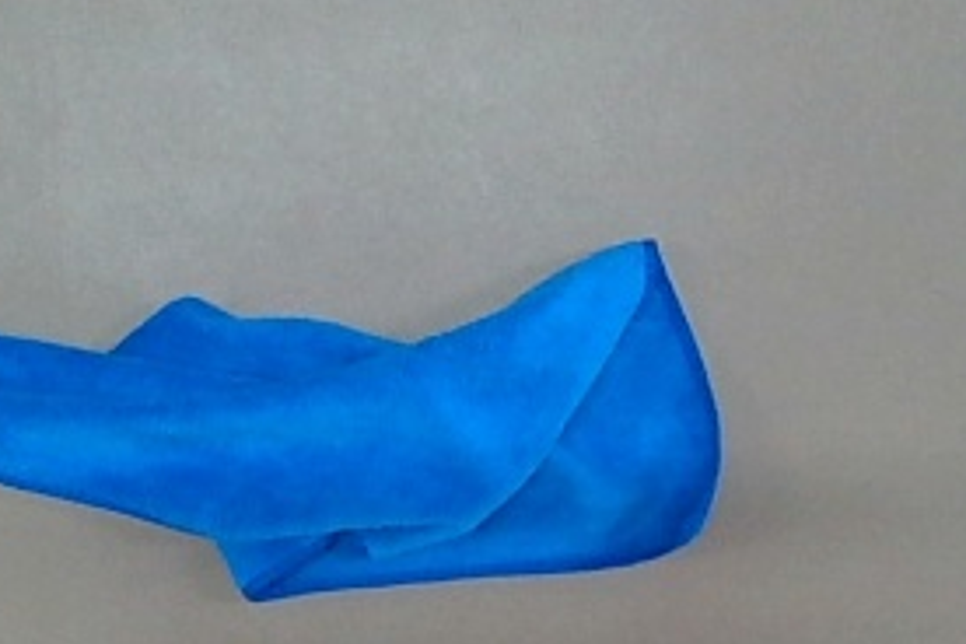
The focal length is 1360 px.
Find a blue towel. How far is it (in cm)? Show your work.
Location: (523, 439)
Edge pixels: (248, 319), (278, 597)
Span in the image = sqrt((278 - 248)**2 + (597 - 319)**2) = 280 px
Physical span ~ 10.9 cm
Distance = focal length * physical span / span in the image = 1360 * 10.9 / 280 = 52.9 cm
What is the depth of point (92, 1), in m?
0.504
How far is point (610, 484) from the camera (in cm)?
52.3
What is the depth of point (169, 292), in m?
0.523
